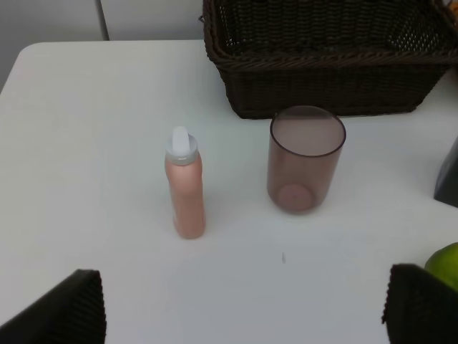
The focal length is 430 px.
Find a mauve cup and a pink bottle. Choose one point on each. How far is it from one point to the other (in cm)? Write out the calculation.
Mauve cup: pixel (308, 135), depth ≈ 43.8 cm
Pink bottle: pixel (183, 161), depth ≈ 37.1 cm
Gap in the image plane ≈ 12.2 cm
Depth gap = 43.8 - 37.1 = 6.7 cm
Total distance = √(gap in the image plane² + depth gap²) = √(12.2² + 6.7²) = 13.9 cm
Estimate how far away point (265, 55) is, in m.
0.640
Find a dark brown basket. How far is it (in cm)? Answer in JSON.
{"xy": [342, 56], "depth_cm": 46.7}
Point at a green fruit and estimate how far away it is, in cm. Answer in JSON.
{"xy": [441, 265], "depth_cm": 36.6}
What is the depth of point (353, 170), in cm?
49.9
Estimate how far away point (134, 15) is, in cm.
65.8
